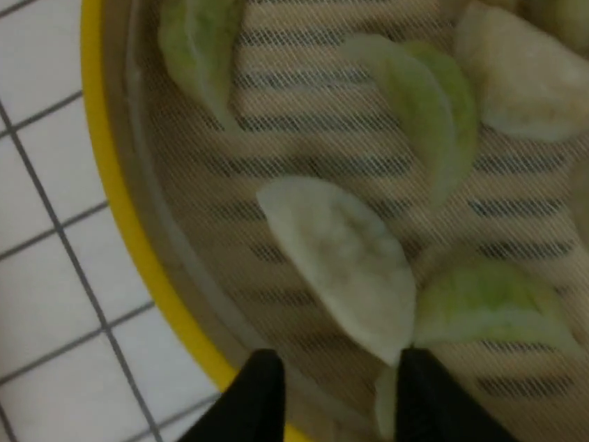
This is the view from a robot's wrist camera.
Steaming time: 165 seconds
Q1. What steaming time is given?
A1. The steaming time given is 165 seconds.

Q2. depth of the beige-white dumpling at (340, 258)
A rough figure will do.
A2. roughly 7 inches

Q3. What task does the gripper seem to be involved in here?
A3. Handling dumpling-like pieces in a tray

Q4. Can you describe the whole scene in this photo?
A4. A round, mesh-like tray with a yellow rim sits on a white tiled surface with dark grout lines. Several crescent-shaped pieces that look like dumplings, some whitish and some green, are spread out in it. Two dark, blurry gripper fingers reach in from the bottom edge.

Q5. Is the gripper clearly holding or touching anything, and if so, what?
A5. Nothing clearly held; contact is unclear

